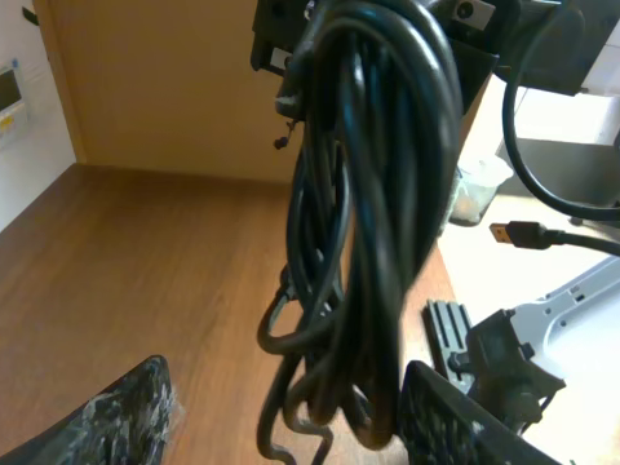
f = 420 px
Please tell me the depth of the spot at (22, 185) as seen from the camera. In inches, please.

30.4

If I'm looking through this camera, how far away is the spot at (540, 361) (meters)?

0.394

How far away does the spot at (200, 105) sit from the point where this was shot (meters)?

0.871

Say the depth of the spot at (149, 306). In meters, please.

0.622

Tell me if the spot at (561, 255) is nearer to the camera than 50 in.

no

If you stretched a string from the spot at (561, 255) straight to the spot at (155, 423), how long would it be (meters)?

2.661

